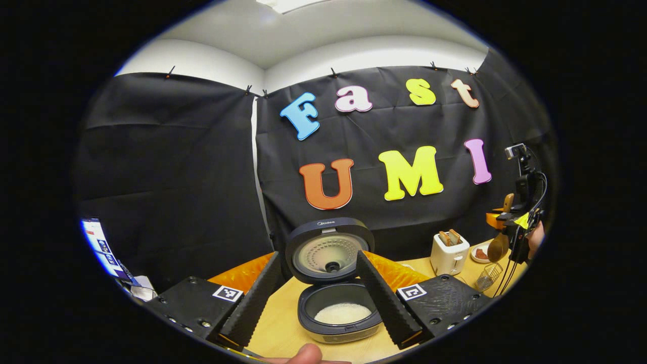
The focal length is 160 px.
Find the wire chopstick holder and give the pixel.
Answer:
[486, 277]

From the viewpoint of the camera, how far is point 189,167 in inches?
24.21

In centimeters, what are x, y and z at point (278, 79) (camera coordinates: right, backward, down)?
(-47.1, -137.8, -127.1)

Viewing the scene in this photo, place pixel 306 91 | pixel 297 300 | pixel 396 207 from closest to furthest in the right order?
pixel 297 300
pixel 396 207
pixel 306 91

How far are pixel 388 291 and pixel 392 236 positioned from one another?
75.9 centimetres

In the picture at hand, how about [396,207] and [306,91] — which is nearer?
[396,207]

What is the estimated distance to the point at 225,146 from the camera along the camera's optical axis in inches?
31.96

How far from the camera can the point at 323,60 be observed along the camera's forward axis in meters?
1.155

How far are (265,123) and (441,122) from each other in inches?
44.88

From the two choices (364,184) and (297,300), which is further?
(364,184)

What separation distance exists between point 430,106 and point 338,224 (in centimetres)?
95.0

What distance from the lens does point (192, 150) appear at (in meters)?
0.632

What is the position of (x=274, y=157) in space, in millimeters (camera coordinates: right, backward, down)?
(-311, -1005, -178)

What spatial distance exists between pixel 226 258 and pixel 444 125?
4.927 feet

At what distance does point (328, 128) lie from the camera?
35.88 inches

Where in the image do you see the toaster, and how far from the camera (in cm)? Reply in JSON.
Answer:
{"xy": [447, 253], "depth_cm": 34.4}

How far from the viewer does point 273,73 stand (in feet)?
4.642

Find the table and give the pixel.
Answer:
[283,323]

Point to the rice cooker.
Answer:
(338, 313)

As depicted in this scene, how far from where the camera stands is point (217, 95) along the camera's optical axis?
29.13 inches

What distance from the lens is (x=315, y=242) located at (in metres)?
0.358
